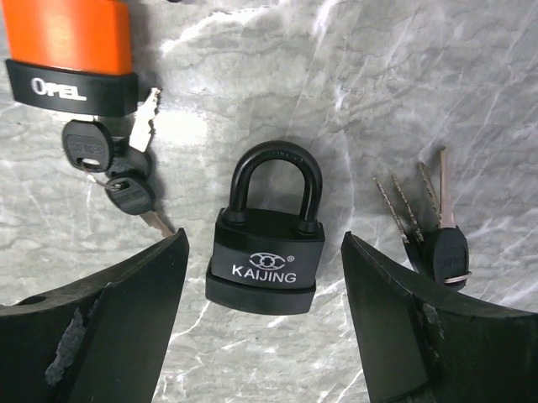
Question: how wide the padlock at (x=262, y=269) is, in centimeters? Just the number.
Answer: 5.2

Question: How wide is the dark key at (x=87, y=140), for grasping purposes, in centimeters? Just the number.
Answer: 2.2

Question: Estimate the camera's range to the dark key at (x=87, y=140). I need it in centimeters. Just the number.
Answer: 14.2

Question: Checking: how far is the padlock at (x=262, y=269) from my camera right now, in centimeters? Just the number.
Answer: 15.8

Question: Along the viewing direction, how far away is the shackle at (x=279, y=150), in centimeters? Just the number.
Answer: 14.1

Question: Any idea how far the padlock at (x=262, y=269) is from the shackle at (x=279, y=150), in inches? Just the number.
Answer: 2.3

